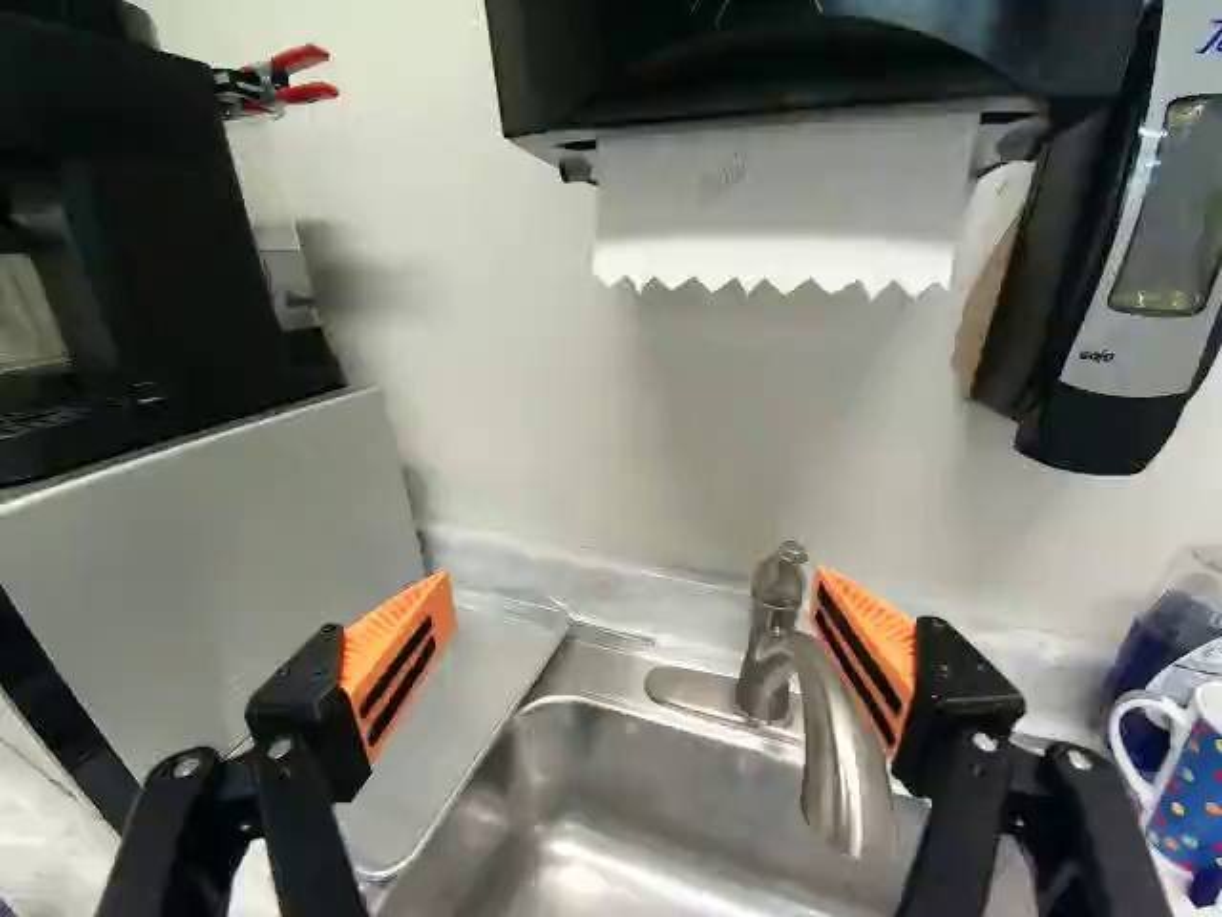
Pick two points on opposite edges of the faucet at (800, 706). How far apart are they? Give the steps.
Physical span ≈ 23.2 cm
Endpoints: (752, 581), (860, 857)
Span in the image = √((860 − 752)² + (857 − 581)²) = 296 px
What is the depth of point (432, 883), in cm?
39.7
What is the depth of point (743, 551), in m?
0.559
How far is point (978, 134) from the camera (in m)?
0.228
